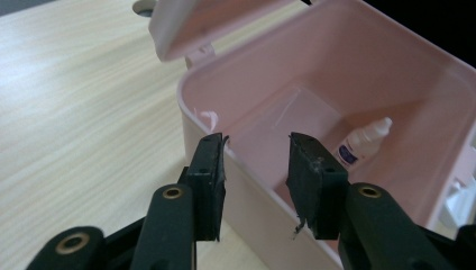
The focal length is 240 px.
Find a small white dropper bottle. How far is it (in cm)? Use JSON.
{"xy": [359, 146], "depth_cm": 23.9}
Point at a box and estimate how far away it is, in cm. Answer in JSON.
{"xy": [338, 70], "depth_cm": 29.1}
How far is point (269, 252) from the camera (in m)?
0.18
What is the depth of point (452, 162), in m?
0.15
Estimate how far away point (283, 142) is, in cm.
28.5
